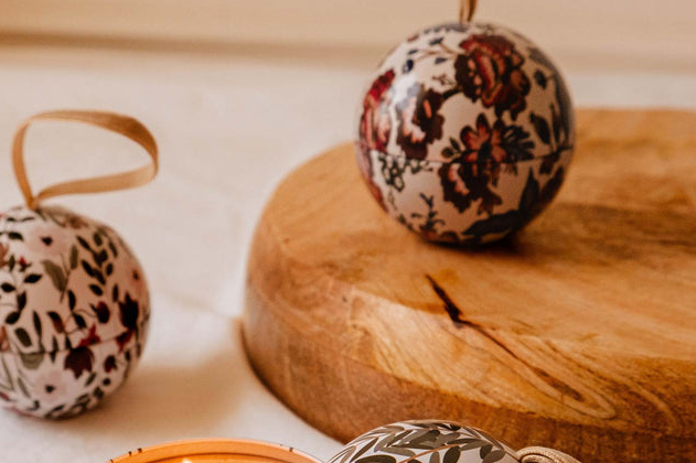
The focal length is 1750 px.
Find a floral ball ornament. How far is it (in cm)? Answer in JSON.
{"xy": [49, 291], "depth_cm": 52.7}
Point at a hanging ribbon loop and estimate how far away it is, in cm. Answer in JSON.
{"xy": [88, 181], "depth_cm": 55.7}
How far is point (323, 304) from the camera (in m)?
0.553
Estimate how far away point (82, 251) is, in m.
0.534
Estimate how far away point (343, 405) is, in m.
0.551
